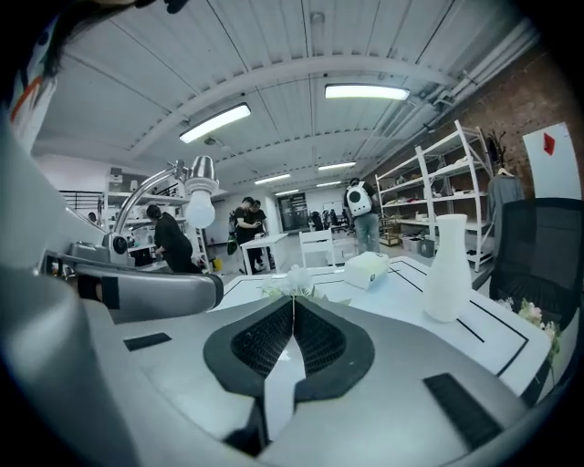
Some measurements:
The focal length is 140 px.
### What's the camera-distance offset of point column 363, row 147 beyond point column 244, row 223? Measure in meters.
by 1.00m

### Estimate the extra distance from the camera to point column 297, row 126 compared with point column 228, row 296. Measure in meters.
By about 2.00m.

### What's the range from the camera to point column 182, row 150? Measure in meters.
Roughly 2.21m from the viewpoint.

